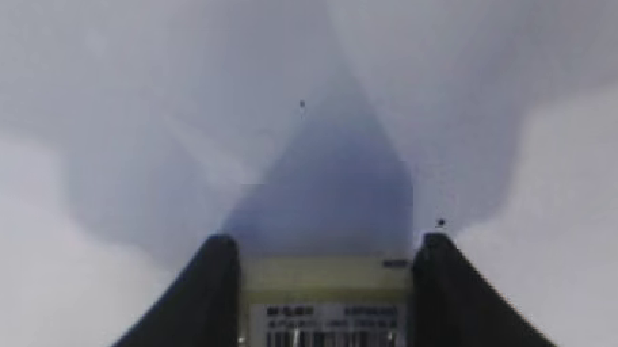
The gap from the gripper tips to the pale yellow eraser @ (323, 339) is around 1.5 cm.
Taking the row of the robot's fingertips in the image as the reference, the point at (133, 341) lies below it.
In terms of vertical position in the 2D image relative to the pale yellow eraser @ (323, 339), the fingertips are further up.
